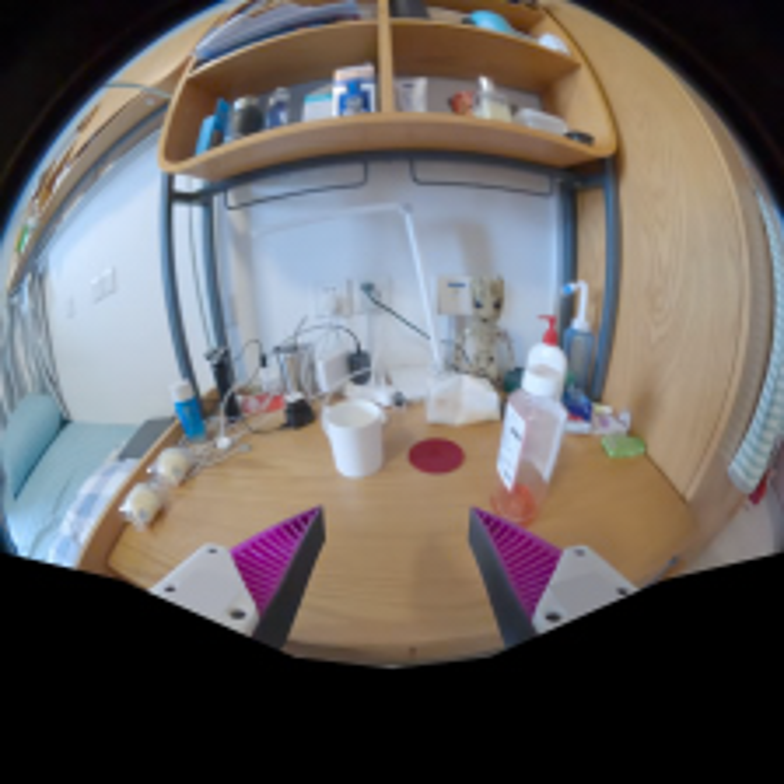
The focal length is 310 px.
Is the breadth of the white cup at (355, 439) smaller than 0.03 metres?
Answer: No
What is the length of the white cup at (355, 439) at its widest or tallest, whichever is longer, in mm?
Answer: About 113 millimetres, I think.
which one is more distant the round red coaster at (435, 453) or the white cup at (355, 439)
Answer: the round red coaster
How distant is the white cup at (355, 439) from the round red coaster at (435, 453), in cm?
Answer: Straight line: 14.2 centimetres.
